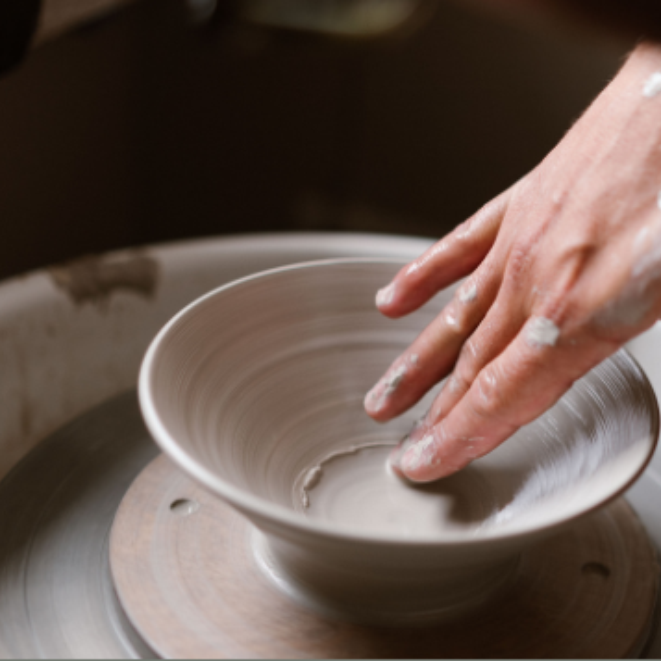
What's the depth to the clay bowl at (354, 511)? In centimetres, please. No need to be exact. Return JSON.
Answer:
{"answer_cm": 48}
What does the clay bowl at (354, 511) measure across? In centimetres, please. No need to be exact. Return JSON.
Answer:
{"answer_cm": 18}
